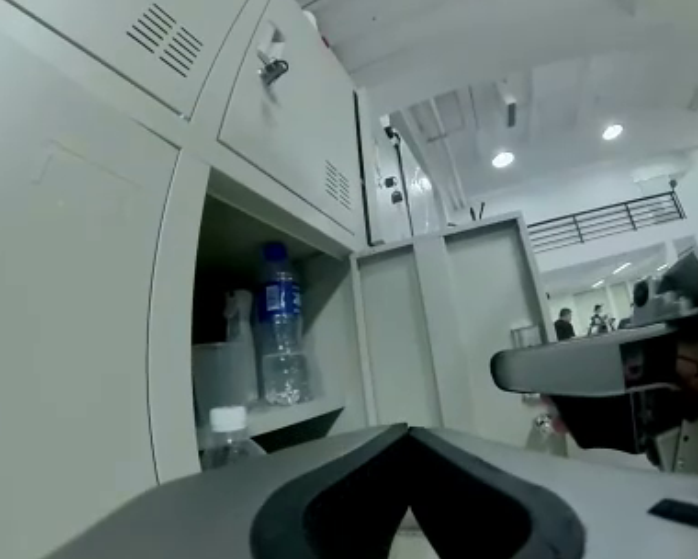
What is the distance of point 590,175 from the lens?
4191mm

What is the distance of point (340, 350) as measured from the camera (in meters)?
0.42

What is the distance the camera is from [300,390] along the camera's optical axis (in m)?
0.35

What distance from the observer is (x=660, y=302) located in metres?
0.10

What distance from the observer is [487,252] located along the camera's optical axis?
33.8 centimetres

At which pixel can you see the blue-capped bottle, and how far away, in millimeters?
(276, 326), 377 millimeters

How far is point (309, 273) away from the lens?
48.6 cm

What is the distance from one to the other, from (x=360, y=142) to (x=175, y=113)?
1.363 feet

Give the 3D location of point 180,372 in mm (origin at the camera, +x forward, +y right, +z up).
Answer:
(168, -110, -58)

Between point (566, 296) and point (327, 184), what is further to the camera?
point (566, 296)

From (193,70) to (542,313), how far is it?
45.0 cm

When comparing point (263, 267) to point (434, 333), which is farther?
point (263, 267)

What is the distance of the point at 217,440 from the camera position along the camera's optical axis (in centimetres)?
20.2

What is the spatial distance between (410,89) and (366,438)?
5.471 feet

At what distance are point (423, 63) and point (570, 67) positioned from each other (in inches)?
128.15

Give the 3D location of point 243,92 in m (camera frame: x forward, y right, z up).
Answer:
(0.271, -0.121, 0.199)

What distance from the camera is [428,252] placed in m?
0.37

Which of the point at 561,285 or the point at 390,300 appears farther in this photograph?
the point at 561,285
